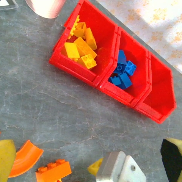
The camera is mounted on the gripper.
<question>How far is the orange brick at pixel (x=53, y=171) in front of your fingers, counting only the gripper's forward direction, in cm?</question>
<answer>About 8.3 cm.</answer>
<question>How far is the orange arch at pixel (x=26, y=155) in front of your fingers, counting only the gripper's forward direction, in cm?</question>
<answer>About 9.4 cm.</answer>
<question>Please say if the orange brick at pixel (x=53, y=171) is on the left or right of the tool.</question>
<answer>Left, that's it.</answer>
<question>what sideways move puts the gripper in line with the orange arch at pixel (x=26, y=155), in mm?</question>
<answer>94 mm left.</answer>
